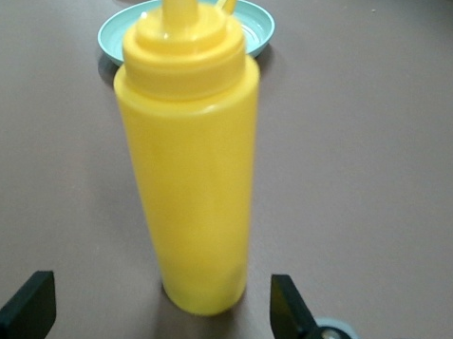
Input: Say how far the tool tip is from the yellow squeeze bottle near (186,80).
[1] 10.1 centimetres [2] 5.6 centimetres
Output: 1
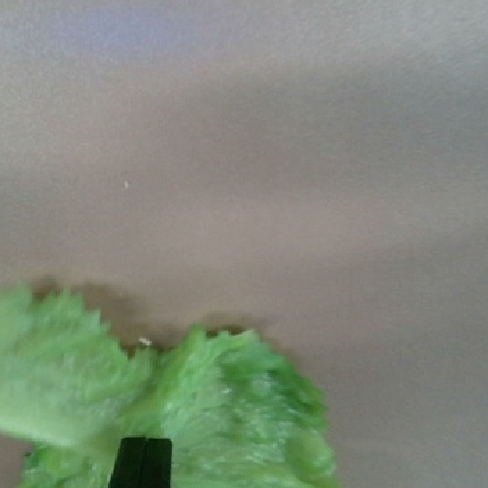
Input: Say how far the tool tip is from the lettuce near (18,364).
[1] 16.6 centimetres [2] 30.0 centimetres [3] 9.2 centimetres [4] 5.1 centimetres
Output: 4
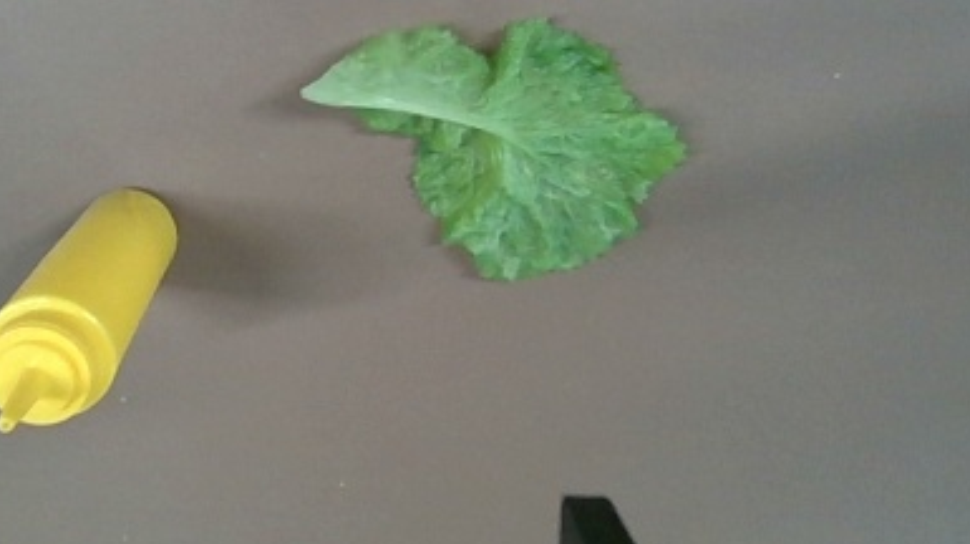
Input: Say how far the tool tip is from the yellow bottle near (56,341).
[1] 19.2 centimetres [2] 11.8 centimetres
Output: 1
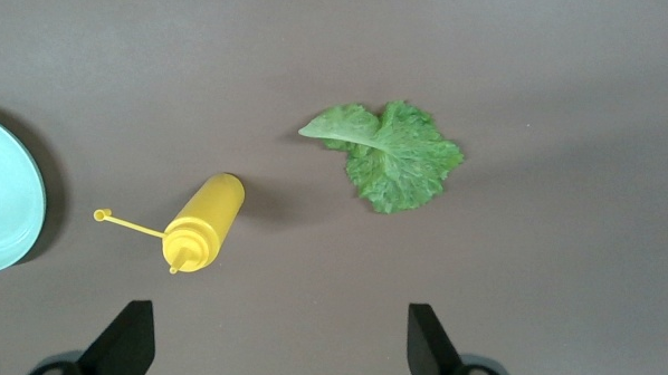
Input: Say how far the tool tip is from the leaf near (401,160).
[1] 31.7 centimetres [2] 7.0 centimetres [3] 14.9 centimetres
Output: 1
